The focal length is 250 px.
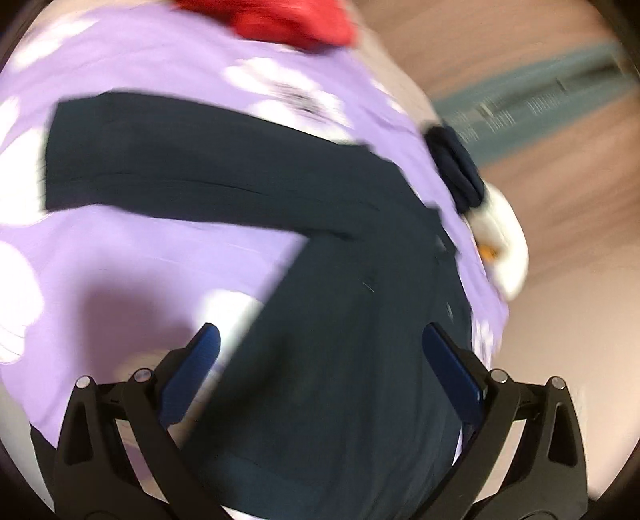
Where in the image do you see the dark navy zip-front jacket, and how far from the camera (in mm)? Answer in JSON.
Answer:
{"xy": [339, 320], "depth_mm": 244}

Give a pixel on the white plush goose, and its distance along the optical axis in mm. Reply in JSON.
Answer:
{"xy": [504, 248], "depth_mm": 743}

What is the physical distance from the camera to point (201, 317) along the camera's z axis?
0.154m

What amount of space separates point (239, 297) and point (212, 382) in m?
0.070

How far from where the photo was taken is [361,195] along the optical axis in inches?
13.33

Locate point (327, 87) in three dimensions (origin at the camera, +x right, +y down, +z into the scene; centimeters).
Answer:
(1.5, -36.7, 45.1)

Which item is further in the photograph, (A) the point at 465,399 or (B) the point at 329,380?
(B) the point at 329,380

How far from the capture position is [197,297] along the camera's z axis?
0.519ft

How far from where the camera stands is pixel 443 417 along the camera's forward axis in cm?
31.9

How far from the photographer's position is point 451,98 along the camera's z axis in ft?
3.266

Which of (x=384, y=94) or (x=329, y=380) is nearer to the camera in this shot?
(x=329, y=380)

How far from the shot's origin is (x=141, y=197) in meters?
0.141

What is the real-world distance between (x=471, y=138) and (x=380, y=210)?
47.67 inches

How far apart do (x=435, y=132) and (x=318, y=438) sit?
0.832m

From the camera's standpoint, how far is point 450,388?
3.08 inches

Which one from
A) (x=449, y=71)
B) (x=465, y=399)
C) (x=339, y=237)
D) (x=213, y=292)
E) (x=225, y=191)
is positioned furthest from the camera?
(x=449, y=71)

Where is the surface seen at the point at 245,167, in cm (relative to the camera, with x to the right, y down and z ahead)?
(-6.8, -7.9, 20.8)

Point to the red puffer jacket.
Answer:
[279, 19]

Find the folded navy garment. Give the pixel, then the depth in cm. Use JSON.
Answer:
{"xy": [456, 167], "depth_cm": 63.3}

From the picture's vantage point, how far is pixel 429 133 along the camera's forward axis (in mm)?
690

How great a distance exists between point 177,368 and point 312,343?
5.95 inches
